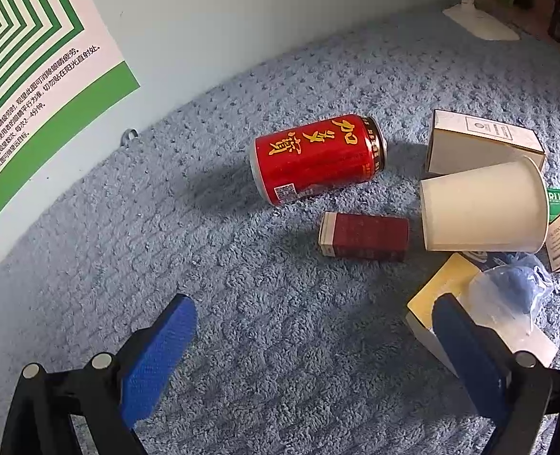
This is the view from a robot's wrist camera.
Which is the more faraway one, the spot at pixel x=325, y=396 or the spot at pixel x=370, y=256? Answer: The spot at pixel x=370, y=256, by depth.
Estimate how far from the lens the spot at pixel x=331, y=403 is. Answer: Estimated at 19.3cm.
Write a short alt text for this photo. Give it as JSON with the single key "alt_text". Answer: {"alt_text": "A gripper reaches over a blue textured cloth holding a red can, a cup and several small boxes."}
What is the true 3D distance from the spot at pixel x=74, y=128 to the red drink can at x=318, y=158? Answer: They're about 38.5cm apart.
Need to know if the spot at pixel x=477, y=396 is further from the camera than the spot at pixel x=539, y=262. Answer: No
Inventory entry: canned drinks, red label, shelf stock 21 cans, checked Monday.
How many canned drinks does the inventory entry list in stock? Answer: 21 cans
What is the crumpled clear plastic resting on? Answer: a yellow and white box
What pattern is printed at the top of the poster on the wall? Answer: green and white nested angular stripes
